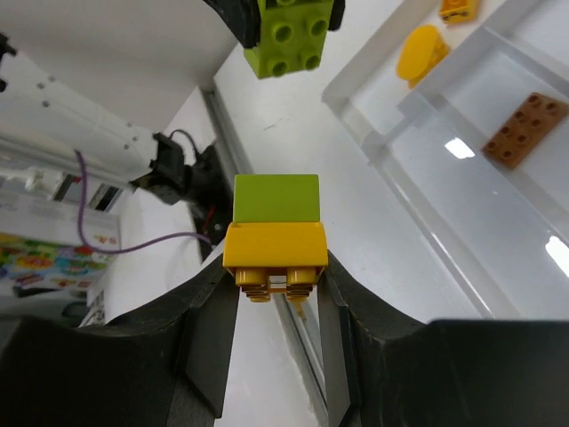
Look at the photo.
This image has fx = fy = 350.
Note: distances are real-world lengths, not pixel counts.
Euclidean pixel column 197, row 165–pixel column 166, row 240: 17.2 centimetres.
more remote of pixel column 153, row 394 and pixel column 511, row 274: Pixel column 511, row 274.
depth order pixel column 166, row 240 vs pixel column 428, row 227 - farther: Pixel column 166, row 240.
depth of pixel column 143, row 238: 78.1 centimetres.
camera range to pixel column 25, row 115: 37.5 centimetres.
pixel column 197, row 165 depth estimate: 65.6 centimetres.
